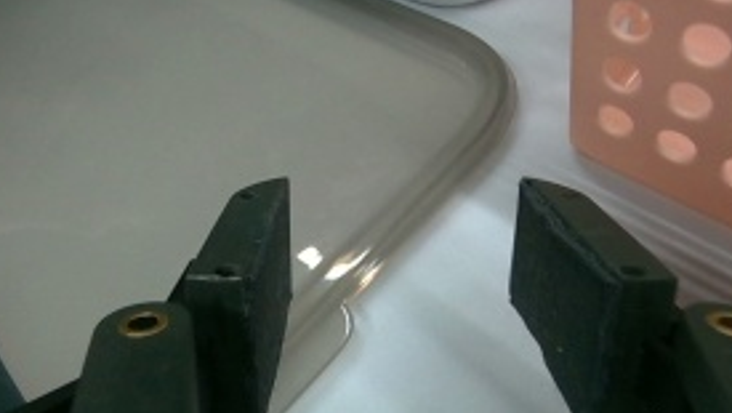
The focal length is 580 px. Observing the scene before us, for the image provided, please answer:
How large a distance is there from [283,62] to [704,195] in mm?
143

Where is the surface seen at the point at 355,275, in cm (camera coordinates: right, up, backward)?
(-0.3, -1.8, -15.6)

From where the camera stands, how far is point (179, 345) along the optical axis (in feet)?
0.214

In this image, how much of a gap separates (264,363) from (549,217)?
0.152 ft

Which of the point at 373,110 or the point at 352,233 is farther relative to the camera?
the point at 373,110

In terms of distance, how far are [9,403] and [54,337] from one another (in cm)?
2.0

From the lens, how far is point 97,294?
0.169 metres

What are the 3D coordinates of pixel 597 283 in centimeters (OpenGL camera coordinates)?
(2.9, -1.0, -7.3)

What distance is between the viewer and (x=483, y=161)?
170mm

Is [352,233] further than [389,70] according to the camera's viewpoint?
No

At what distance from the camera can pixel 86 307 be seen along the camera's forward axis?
167 mm

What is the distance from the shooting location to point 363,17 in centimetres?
21.5

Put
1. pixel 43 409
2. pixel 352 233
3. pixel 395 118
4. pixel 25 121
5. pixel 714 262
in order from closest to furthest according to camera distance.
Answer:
pixel 43 409, pixel 714 262, pixel 352 233, pixel 395 118, pixel 25 121

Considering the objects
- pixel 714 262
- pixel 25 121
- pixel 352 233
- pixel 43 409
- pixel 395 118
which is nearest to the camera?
pixel 43 409

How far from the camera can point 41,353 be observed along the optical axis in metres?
0.161

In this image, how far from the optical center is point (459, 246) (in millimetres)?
156

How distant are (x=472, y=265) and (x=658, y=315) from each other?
81 millimetres

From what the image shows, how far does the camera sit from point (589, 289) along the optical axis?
0.075m

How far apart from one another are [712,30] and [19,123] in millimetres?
233

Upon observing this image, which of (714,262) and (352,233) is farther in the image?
(352,233)

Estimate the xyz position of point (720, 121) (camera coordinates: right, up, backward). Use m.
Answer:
(0.073, 0.018, -0.119)

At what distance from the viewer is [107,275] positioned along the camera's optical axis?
0.173 meters

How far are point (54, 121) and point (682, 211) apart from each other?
21.7 centimetres
